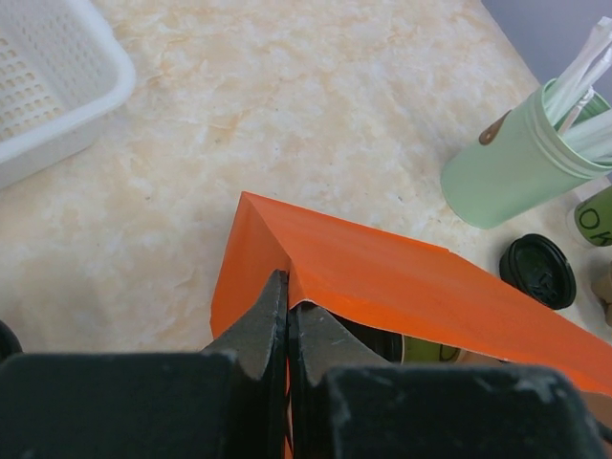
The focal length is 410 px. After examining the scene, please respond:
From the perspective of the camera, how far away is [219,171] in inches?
17.04

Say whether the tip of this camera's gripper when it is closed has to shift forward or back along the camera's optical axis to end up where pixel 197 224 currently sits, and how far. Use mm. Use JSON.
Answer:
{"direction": "forward", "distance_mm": 255}

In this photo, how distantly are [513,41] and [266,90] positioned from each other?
535 millimetres

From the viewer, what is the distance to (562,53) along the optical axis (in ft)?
2.32

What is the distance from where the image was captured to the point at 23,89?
1.269 ft

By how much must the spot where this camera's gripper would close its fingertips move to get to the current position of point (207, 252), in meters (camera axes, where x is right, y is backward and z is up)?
(-0.090, -0.248, -0.003)

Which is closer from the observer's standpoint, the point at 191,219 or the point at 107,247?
the point at 107,247

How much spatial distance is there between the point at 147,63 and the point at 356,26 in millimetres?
303

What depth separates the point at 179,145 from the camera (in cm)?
42.8

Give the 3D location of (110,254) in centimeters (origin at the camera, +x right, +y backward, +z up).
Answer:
(-17.7, -36.5, -2.3)

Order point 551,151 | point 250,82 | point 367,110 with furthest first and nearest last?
point 367,110 > point 250,82 > point 551,151

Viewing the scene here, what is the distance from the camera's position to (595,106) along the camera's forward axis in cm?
44.2

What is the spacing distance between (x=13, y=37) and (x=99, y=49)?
0.16 meters

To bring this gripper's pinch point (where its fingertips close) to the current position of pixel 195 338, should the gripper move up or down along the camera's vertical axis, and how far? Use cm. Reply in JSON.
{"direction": "down", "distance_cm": 7.8}

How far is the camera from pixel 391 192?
50.0cm

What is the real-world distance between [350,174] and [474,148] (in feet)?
0.48

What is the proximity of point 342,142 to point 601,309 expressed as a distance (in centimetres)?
39.8

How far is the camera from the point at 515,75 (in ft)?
2.22

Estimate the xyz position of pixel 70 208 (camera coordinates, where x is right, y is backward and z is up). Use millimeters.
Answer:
(-216, -368, 19)

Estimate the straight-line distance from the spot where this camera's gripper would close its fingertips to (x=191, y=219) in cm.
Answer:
27.7

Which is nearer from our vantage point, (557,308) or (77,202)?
(77,202)

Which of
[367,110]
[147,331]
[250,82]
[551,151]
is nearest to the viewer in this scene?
[147,331]

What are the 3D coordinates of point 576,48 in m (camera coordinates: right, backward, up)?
(0.442, -0.690, 0.298)

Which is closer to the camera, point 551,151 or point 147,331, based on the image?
point 147,331

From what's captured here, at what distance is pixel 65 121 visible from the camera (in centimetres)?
28.9

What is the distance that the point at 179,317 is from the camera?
1.201ft

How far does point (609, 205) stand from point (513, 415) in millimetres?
615
